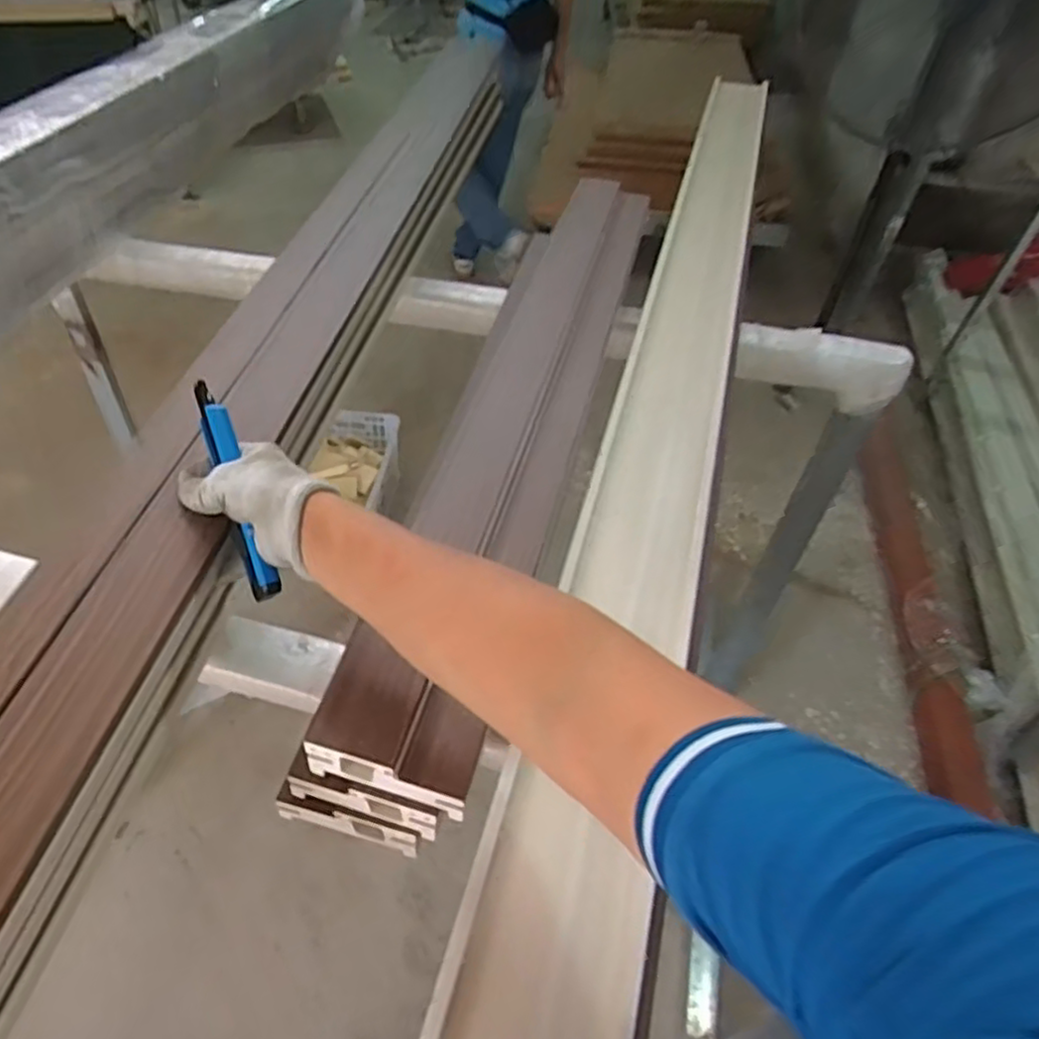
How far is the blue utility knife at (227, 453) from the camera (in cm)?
48.7
